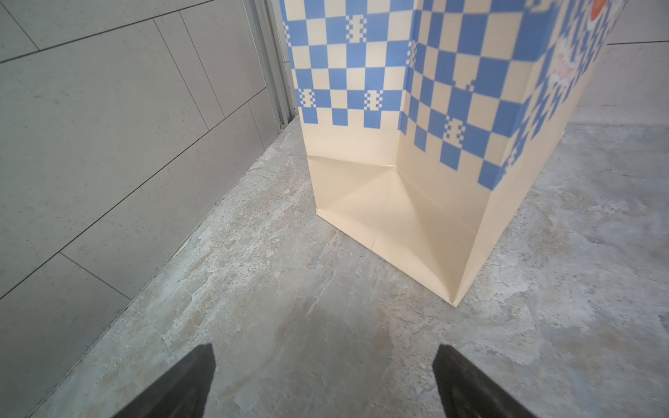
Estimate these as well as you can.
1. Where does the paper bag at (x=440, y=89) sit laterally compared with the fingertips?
right 60 mm
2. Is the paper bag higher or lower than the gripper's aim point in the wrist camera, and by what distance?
up 90 mm
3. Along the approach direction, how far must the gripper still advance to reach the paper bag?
approx. 70 mm
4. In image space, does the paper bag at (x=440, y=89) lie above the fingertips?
yes
